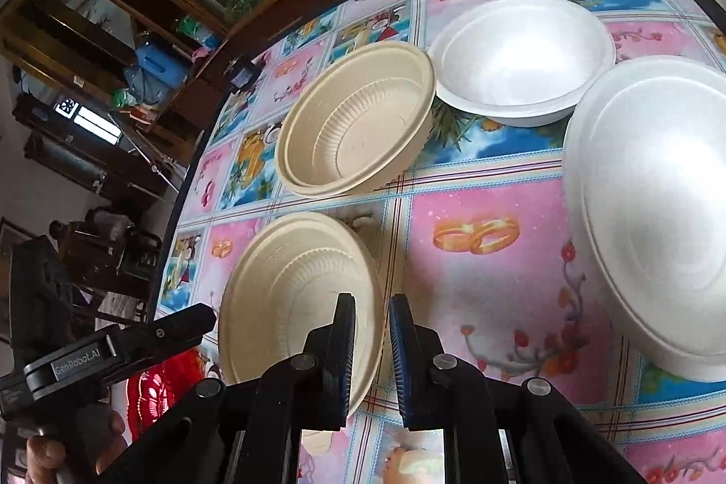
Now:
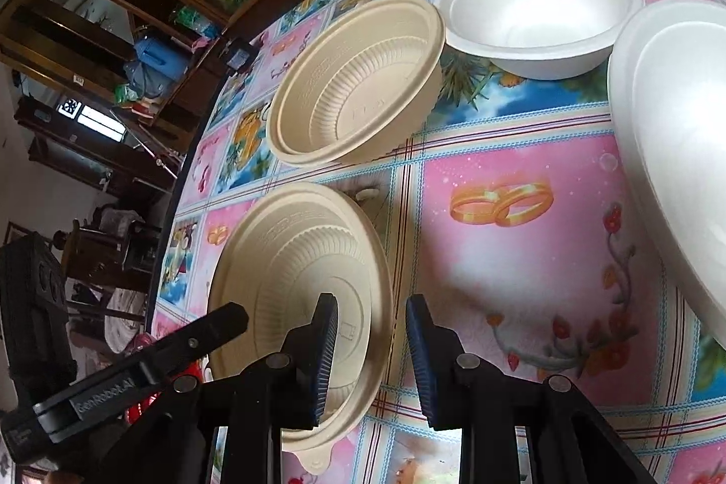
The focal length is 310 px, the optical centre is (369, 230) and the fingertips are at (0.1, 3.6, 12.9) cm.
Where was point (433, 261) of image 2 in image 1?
[418, 282]
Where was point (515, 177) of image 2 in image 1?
[489, 213]
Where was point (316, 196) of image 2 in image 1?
[319, 224]
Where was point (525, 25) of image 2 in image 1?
[508, 75]
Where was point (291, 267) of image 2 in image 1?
[295, 283]
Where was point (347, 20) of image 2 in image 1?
[350, 58]
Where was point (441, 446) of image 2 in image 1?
[423, 435]
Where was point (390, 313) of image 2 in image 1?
[381, 323]
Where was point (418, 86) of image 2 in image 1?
[412, 132]
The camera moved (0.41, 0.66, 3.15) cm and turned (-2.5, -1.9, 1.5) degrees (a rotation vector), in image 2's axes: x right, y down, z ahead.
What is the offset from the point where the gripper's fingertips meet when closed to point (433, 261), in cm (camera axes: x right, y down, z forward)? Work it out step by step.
In image 1: (418, 282)
Lens distortion: small
Corrected for the turn = (418, 282) rotated by (2.5, 1.9, -1.5) degrees = (429, 267)
Parallax in y = 267 - 261 = 6 px, too small to triangulate
Depth by eye ≈ 15.4 cm
Right of the camera = (x - centre x) * depth / focal length = (433 - 369) * 15.4 / 310 = 3.2 cm
Down from the camera = (y - centre y) * depth / focal length = (261 - 230) * 15.4 / 310 = 1.5 cm
From the fingertips = (right, down, depth) - fingertips = (3.2, 1.5, 15.4) - (0.1, 3.6, 12.9) = (3.1, -2.1, 2.5) cm
If I closed now, would that point be between the fingertips? no
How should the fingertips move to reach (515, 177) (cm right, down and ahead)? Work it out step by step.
In image 1: (489, 213)
Lens distortion: too large to triangulate
Depth by eye ≈ 14.0 cm
Right of the camera ≈ 7.3 cm
Down from the camera ≈ -2.6 cm
From the fingertips = (right, down, depth) - fingertips = (7.3, -2.6, 14.0) - (0.1, 3.6, 12.9) = (7.2, -6.2, 1.1) cm
If I closed now, would that point be between the fingertips? no
